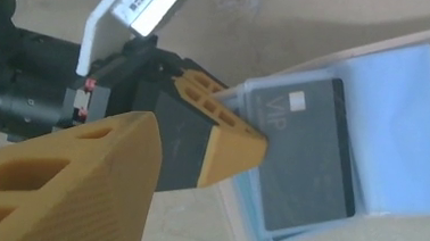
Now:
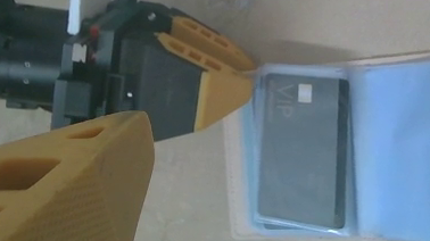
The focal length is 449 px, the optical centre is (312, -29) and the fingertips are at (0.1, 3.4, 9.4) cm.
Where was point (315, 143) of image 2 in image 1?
[314, 146]
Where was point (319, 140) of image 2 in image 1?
[317, 142]
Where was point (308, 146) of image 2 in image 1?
[307, 150]
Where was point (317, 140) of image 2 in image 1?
[316, 142]
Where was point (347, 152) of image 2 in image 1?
[349, 148]
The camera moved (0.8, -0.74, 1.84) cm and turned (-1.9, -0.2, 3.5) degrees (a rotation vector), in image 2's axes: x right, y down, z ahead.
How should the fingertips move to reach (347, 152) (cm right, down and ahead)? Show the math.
In image 1: (349, 148)
Lens distortion: small
With the camera's turn undone = (349, 148) rotated by (1.9, 0.2, -3.5) degrees = (360, 128)
Parallax in y = 128 - 152 = -24 px
Pixels from centre = 128 - (-29) = 157 px
Depth = (focal length * move down - pixels from centre * move ahead) / parallax = (449 * (-0.74) - 157 * 1.84) / (-24) = (-332.26 - 288.88) / (-24) = -621.14 / (-24) = 25.9 cm
Right of the camera = (x - centre x) * depth / focal length = (347 - 312) * 25.9 / 449 = 2.0 cm
Down from the camera = (y - centre y) * depth / focal length = (152 - (-29)) * 25.9 / 449 = 10.4 cm
From the fingertips = (right, down, depth) - fingertips = (2.0, 10.4, 25.9) - (0.1, 3.4, 9.4) = (1.9, 7.0, 16.5) cm
If I closed now, would that point be between the fingertips? no
